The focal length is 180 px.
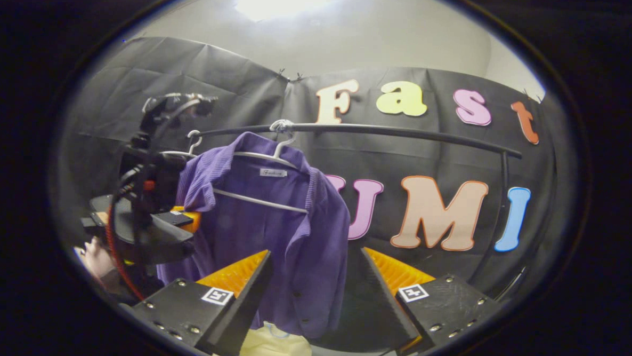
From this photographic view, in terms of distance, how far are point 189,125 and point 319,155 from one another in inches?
26.09

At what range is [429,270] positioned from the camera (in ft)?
1.452

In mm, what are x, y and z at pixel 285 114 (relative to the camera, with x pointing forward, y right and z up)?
(1014, -193, 464)

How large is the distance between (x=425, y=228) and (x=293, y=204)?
1.617 feet

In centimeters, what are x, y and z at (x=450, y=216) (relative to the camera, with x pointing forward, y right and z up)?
(45.0, 47.7, -15.1)

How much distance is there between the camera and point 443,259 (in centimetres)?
42.9

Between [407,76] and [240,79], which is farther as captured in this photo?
[240,79]

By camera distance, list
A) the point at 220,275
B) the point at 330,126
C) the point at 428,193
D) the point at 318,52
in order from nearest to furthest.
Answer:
the point at 220,275 < the point at 330,126 < the point at 428,193 < the point at 318,52

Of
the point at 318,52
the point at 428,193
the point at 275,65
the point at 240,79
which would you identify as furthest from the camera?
the point at 275,65

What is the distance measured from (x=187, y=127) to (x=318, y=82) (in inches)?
33.17

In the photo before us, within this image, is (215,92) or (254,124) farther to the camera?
(254,124)

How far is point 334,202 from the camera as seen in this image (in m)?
0.416

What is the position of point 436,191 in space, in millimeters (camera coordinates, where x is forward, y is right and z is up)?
(487, 422, -50)

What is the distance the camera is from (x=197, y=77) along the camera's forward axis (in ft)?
1.817

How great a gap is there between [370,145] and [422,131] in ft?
1.489

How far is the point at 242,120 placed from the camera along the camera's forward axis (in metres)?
0.789

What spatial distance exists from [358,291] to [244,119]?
1083mm

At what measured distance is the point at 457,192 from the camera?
44.8cm

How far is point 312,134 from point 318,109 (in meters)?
0.186

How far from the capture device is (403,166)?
0.587 meters

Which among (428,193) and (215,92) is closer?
(428,193)

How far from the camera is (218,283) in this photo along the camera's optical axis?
7.1 centimetres

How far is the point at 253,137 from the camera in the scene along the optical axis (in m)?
0.299
